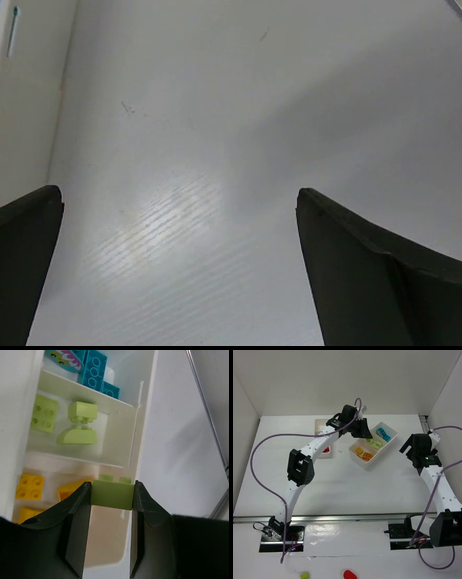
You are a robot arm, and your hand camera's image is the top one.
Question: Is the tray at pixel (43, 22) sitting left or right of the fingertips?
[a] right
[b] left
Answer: [b]

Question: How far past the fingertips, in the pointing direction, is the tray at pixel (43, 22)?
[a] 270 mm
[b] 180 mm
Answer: [b]

